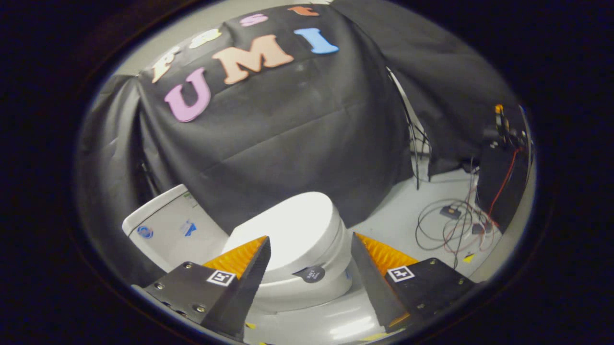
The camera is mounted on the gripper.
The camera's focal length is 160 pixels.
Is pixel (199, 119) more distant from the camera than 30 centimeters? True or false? true
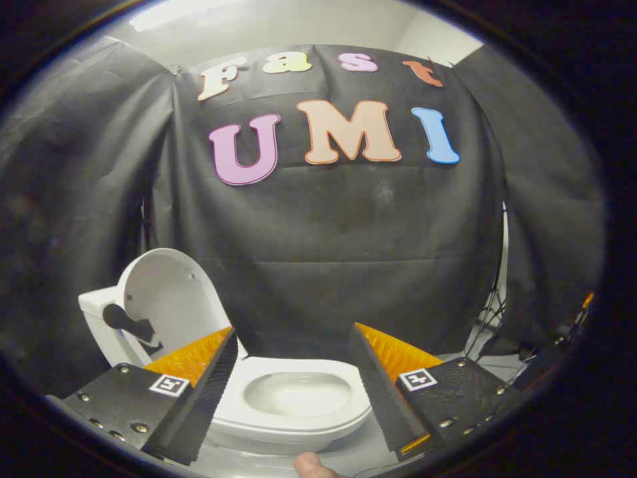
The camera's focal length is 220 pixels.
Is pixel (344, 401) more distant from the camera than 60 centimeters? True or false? false
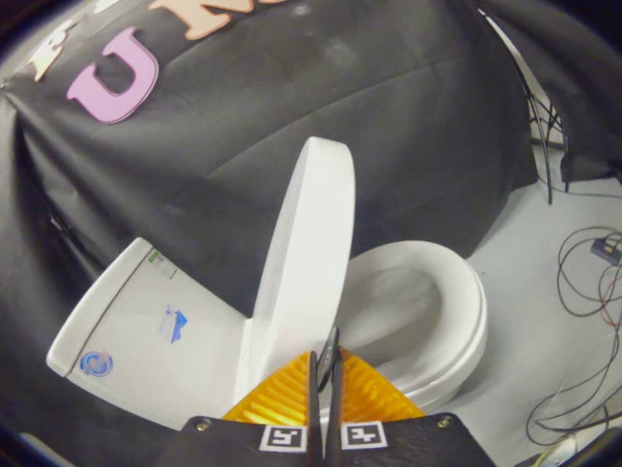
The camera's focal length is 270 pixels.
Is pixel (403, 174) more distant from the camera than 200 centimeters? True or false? false
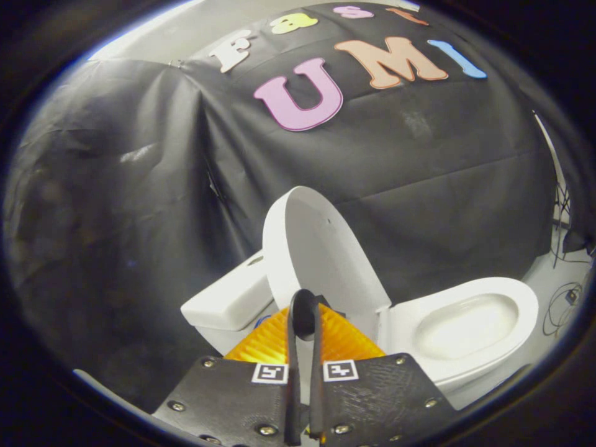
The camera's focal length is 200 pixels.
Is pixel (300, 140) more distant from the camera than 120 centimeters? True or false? false
